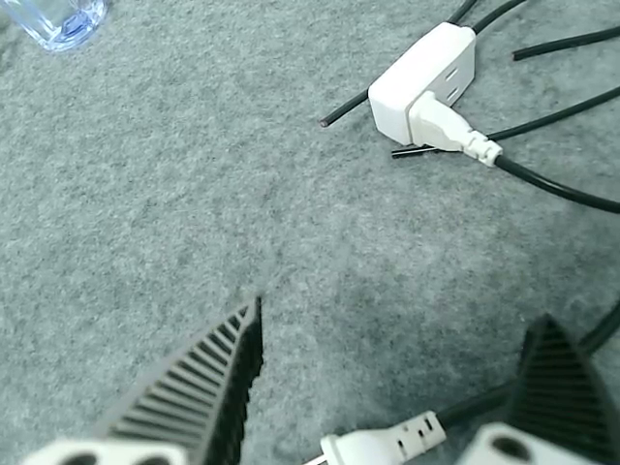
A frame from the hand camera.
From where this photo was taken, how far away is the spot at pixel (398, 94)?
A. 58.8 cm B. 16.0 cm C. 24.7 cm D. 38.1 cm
B
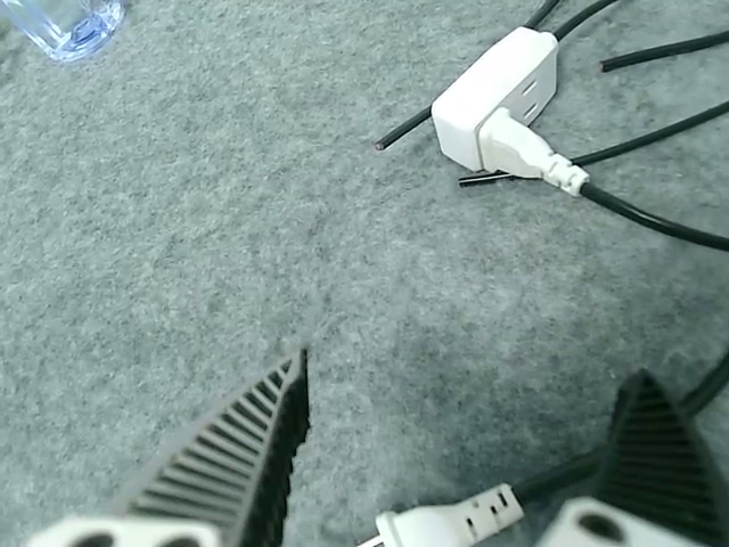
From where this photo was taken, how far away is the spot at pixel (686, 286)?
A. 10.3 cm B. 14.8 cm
B
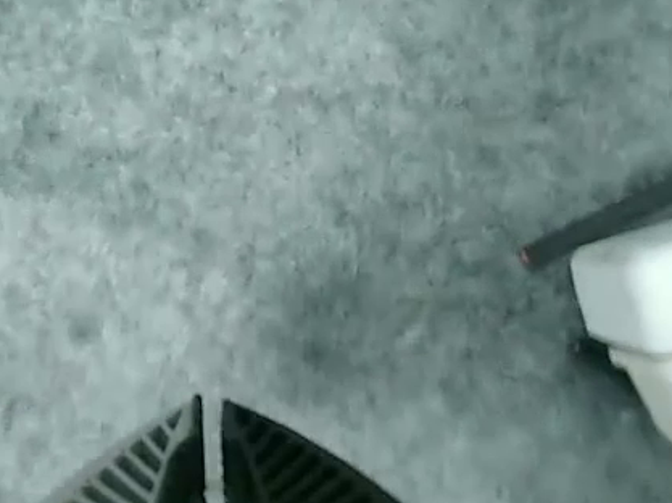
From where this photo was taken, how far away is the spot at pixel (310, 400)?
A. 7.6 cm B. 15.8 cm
B
